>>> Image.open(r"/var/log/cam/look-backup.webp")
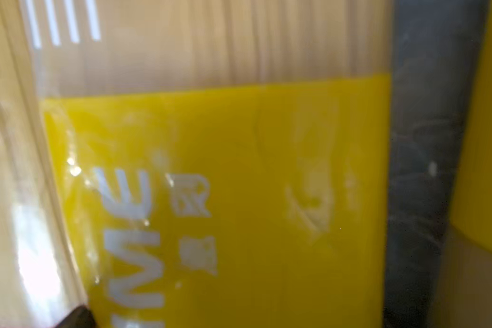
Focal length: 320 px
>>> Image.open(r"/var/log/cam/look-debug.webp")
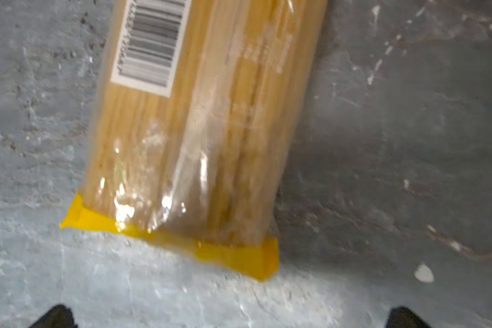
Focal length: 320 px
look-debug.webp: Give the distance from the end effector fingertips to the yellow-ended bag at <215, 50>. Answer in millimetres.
83

